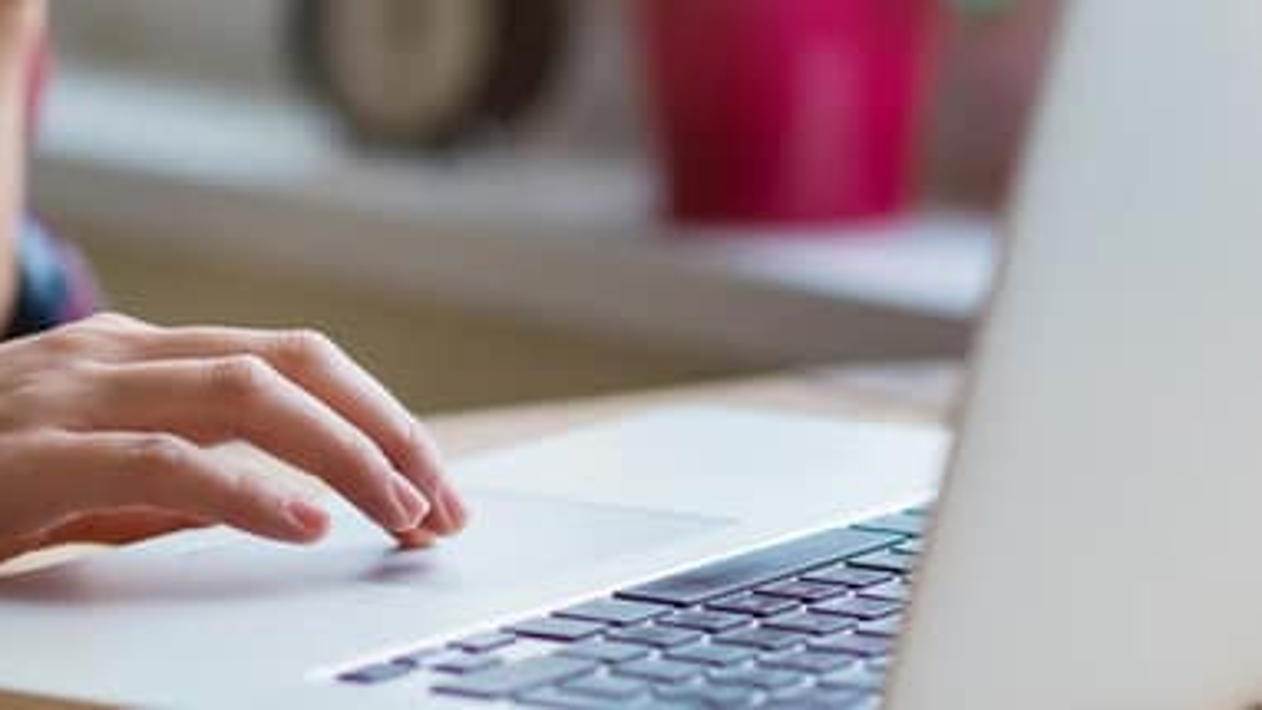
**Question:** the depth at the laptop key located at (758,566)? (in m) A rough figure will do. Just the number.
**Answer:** 1.53

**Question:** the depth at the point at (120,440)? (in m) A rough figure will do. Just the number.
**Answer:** 1.49

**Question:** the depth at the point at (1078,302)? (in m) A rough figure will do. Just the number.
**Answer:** 1.27

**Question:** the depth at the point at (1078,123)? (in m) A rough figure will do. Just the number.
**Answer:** 1.25

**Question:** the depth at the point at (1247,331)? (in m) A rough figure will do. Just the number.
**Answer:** 1.36

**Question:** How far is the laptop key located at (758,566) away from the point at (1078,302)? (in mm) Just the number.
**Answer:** 274

